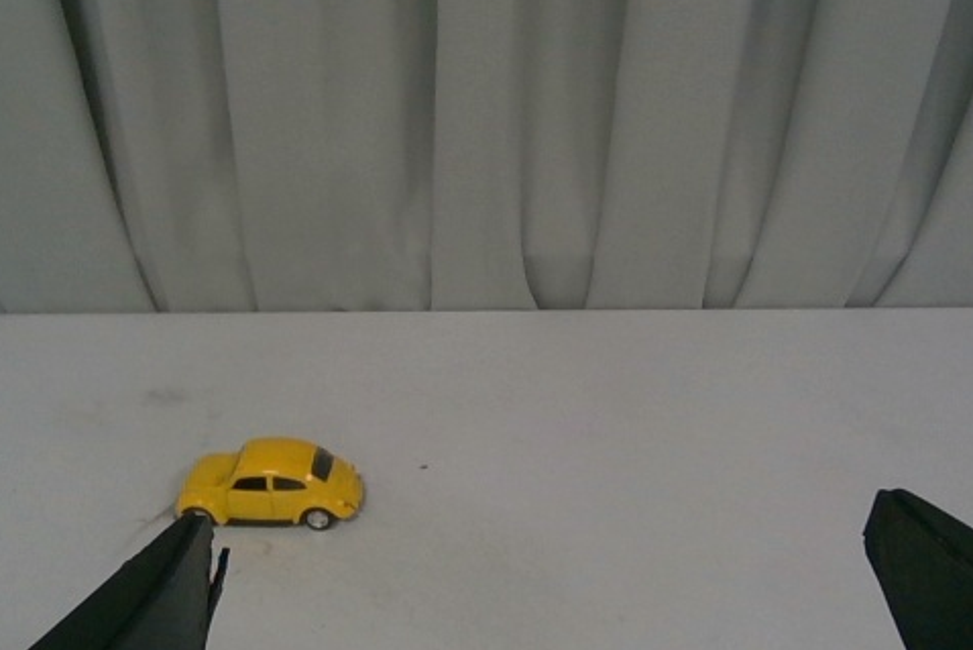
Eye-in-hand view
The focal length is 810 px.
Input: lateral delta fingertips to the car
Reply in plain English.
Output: About 9.5 cm to the left.
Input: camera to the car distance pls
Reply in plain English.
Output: Close to 43.4 cm.
